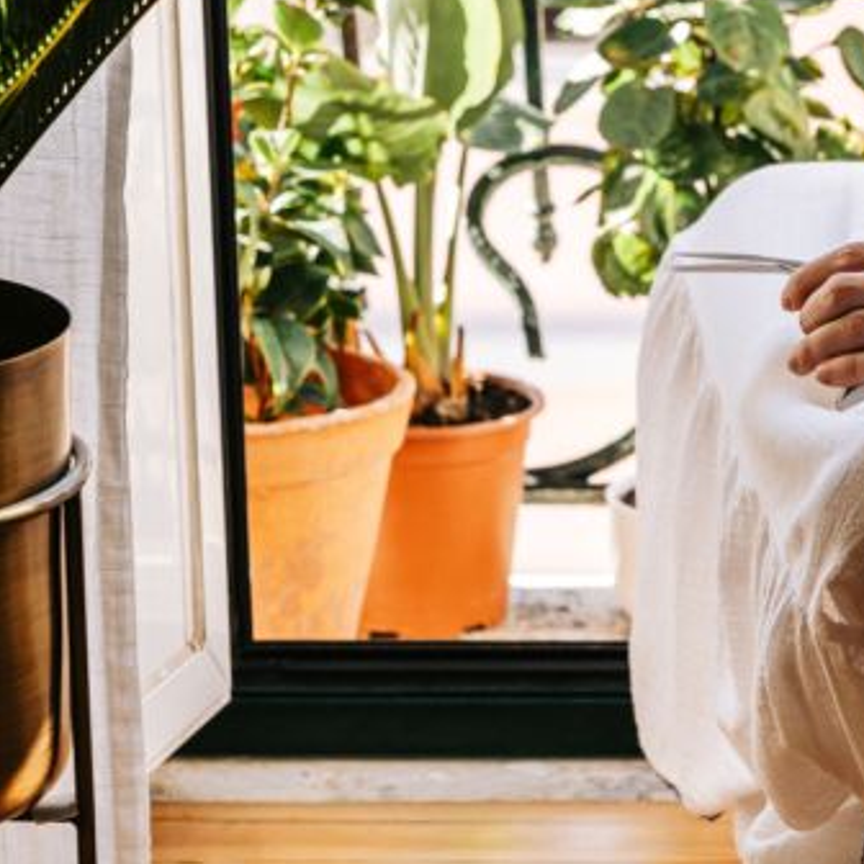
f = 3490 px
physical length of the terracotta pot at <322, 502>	6.9 inches.
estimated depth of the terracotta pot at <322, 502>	82.0 inches.
